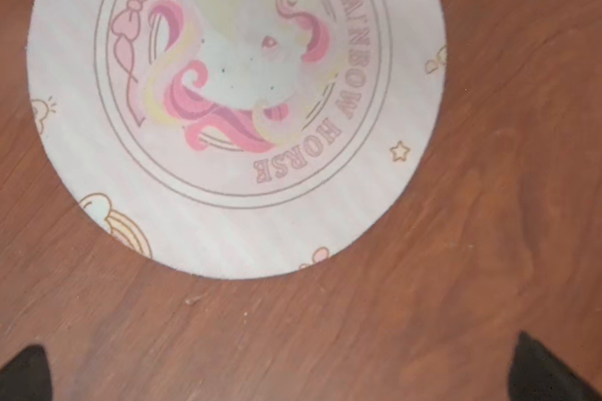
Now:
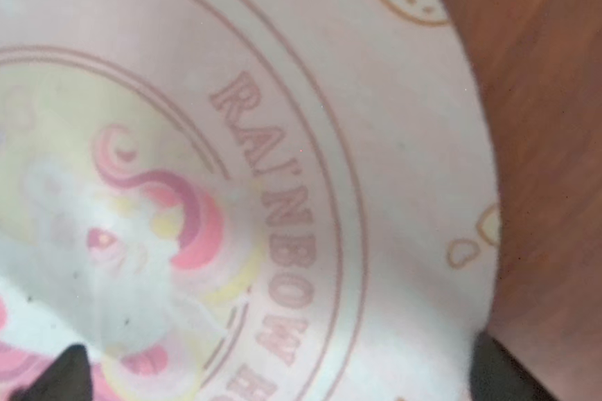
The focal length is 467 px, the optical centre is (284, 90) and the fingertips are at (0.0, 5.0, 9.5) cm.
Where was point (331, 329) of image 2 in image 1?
[371, 100]
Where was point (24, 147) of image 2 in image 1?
out of view
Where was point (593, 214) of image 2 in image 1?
[480, 58]
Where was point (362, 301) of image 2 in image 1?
[387, 87]
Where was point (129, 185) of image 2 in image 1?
[289, 17]
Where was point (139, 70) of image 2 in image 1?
out of view
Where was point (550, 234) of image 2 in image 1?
[463, 66]
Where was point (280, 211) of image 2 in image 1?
[356, 38]
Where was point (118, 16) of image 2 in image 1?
out of view
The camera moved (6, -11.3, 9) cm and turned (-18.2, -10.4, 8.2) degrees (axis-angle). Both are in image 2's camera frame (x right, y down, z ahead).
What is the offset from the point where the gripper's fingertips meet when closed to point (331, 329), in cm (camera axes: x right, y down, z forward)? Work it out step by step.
Match in image 1: (371, 100)
Lens distortion: small
With the camera's turn undone = (371, 100) rotated by (18.2, 10.4, -8.2) degrees = (460, -77)
Disparity in y = -77 - 329 = -406 px
Pixels from centre = -77 - 90 = -167 px
Depth = (focal length · move down - pixels from centre · move ahead) / disparity = (467 · (-11.3) - (-167) · 9) / (-406) = (-5277.1 - (-1503)) / (-406) = -3774.1 / (-406) = 9.3 cm
Right of the camera ≈ 0.9 cm
Down from the camera ≈ 4.5 cm
Offset = (right, down, depth) - fingertips = (0.9, 4.5, 9.3) - (0.0, 5.0, 9.5) = (0.9, -0.5, -0.2) cm
Between the fingers? yes
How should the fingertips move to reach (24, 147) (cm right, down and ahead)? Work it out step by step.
Match in image 1: out of view, so can't triangulate
Depth by eye ≈ 9.4 cm
Right of the camera = (x - centre x) · depth / focal length = (24 - 284) · 9.4 / 467 = -5.2 cm
Down from the camera = (y - centre y) · depth / focal length = (147 - 90) · 9.4 / 467 = 1.1 cm
Offset = (right, down, depth) - fingertips = (-5.2, 1.1, 9.4) - (0.0, 5.0, 9.5) = (-5.2, -3.9, -0.1) cm
Between the fingers? no
